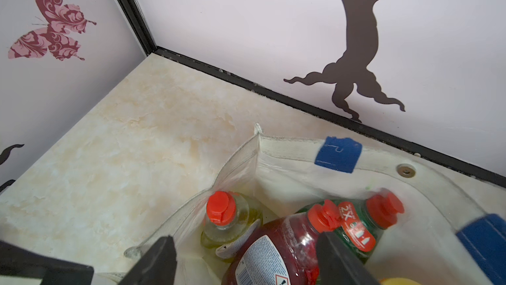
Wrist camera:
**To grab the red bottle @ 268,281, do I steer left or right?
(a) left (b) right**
b

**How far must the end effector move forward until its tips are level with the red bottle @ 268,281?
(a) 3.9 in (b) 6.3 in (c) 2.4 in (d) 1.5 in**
a

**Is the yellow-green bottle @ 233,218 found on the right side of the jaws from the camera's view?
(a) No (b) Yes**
a

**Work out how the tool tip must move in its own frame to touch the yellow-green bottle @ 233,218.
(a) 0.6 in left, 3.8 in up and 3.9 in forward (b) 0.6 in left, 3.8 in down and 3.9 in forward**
b

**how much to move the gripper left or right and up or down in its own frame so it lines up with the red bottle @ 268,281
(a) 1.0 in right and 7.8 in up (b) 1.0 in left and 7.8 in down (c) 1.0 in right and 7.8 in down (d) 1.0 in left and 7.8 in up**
c

